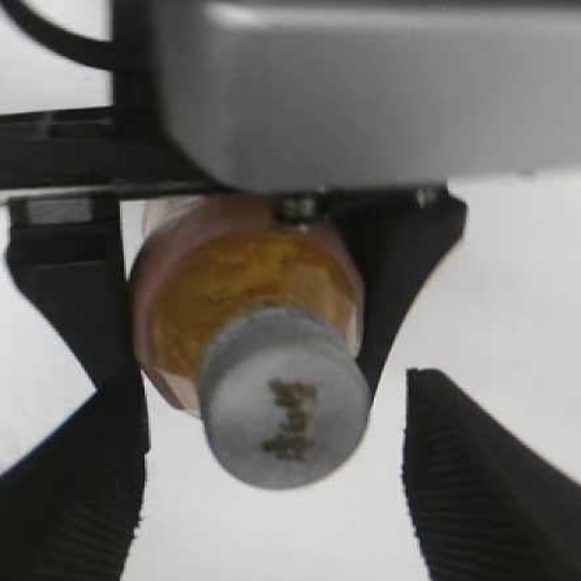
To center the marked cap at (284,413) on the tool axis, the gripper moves 1 millimeter to the right and 7 millimeters up.
